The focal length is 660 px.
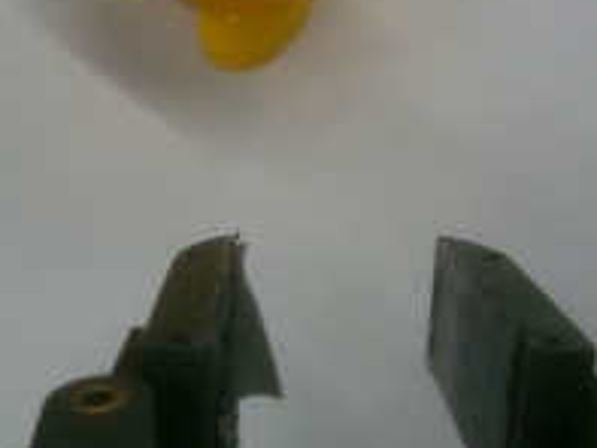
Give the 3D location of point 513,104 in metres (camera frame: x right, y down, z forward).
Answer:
(0.063, -0.035, 0.196)

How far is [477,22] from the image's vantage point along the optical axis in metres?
0.214

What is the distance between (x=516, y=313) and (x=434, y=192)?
0.343ft

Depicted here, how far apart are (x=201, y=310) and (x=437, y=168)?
0.391 ft

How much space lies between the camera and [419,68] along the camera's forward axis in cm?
20.6

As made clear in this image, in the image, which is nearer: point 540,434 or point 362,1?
point 540,434

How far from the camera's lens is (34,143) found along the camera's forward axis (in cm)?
20.0

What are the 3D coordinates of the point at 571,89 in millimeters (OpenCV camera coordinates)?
(80, -40, 198)

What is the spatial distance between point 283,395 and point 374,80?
0.101 metres

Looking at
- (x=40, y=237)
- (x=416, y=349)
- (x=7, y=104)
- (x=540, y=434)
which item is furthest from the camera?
(x=7, y=104)

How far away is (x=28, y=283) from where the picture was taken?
175 mm

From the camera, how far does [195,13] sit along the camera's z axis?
224 millimetres

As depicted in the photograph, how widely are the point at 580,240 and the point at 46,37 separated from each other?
18.0 centimetres

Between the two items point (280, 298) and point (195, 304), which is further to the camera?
point (280, 298)

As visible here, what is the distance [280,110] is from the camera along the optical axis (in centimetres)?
20.0

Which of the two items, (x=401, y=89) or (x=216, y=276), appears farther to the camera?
(x=401, y=89)

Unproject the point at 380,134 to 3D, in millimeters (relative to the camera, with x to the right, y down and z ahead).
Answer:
(24, -26, 193)

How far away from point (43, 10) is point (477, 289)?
0.201 meters

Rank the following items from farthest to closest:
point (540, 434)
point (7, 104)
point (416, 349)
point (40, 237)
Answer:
point (7, 104)
point (40, 237)
point (416, 349)
point (540, 434)

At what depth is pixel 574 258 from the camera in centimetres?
16.9

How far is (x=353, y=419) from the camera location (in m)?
0.151

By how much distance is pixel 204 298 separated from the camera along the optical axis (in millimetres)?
85

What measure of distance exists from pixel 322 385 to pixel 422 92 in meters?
0.095
